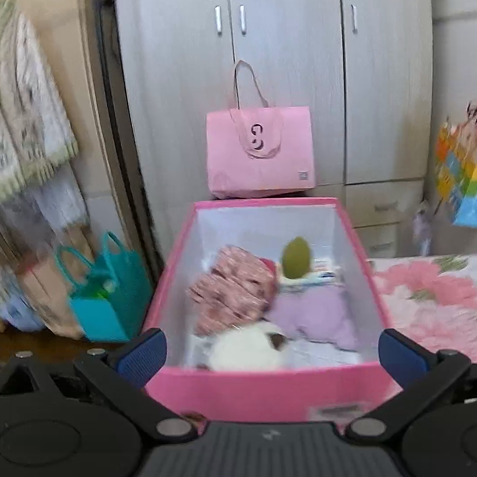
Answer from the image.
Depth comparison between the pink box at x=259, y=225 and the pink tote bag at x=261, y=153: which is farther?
pink tote bag

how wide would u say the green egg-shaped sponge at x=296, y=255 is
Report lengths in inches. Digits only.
1.4

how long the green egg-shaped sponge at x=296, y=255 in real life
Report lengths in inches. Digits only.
2.0

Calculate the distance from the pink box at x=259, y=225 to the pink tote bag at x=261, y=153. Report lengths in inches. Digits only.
20.9

